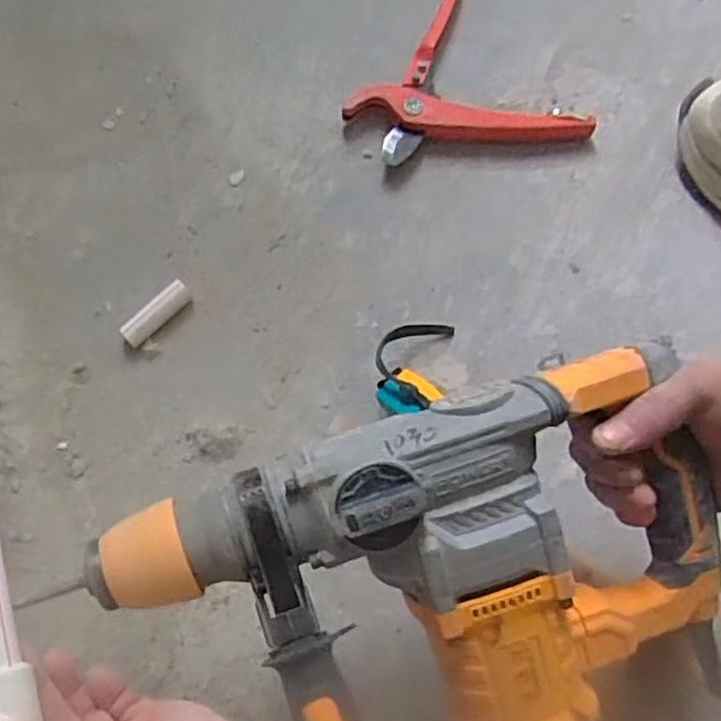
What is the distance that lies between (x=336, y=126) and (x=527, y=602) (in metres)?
0.45

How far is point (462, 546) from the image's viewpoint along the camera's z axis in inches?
15.13

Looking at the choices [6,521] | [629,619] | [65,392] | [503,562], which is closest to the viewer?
[503,562]

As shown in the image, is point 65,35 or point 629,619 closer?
point 629,619

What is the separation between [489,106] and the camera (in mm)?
682

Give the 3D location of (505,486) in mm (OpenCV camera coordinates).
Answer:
(78, 70, 396)

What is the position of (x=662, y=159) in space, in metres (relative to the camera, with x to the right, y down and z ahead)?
(0.257, -0.170, 0.669)

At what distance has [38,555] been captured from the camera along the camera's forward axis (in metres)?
0.50

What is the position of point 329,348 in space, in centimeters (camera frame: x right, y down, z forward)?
(-2.7, -0.9, 60.8)

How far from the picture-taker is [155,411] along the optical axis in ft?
1.91

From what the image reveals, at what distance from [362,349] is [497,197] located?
180 mm

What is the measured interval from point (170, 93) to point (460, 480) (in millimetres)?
475

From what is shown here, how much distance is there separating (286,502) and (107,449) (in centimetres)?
25.5

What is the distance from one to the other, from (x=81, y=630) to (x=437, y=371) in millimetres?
347

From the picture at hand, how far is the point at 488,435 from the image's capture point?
392mm

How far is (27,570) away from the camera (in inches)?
19.25

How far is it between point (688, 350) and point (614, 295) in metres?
0.07

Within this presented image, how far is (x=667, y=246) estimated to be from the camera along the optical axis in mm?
642

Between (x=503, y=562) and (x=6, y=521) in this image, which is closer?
(x=503, y=562)

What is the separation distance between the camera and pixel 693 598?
0.44m

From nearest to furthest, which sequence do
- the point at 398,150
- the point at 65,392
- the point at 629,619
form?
the point at 629,619
the point at 65,392
the point at 398,150

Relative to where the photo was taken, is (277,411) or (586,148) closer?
(277,411)

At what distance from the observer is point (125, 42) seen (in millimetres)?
693
